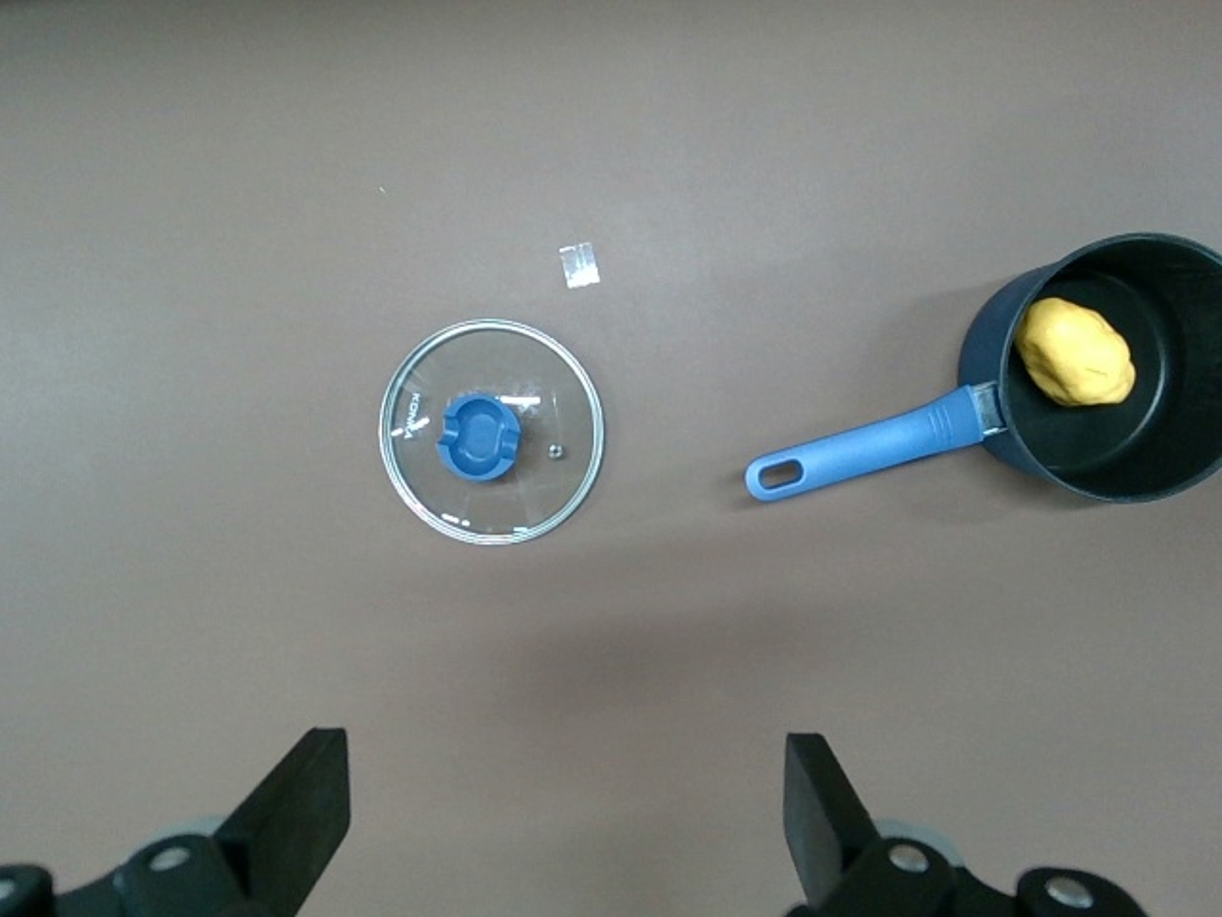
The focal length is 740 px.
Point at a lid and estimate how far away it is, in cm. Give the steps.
Position in the image: (491, 430)
Endpoints: (491, 319), (491, 543)
Apparent size = 543 − 319 = 224 px
Real size ≈ 17.0 cm
Distance = focal length × real size ÷ apparent size = 740 × 17.0 ÷ 224 = 56.2 cm
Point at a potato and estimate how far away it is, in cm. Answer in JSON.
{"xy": [1074, 354], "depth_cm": 48.0}
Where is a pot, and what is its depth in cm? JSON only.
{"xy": [1169, 451], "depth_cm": 50.7}
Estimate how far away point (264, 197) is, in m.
0.56
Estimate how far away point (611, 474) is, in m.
0.56
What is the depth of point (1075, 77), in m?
0.53
